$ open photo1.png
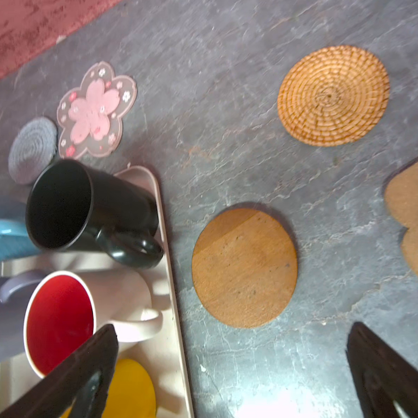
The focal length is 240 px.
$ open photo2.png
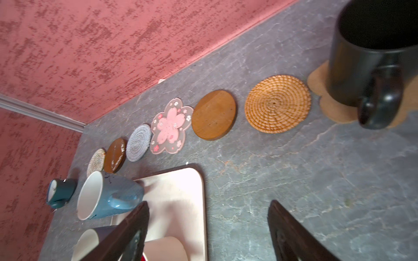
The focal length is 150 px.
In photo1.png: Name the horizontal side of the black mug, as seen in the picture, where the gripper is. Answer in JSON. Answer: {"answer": "right"}
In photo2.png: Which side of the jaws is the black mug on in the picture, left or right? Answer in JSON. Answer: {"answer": "right"}
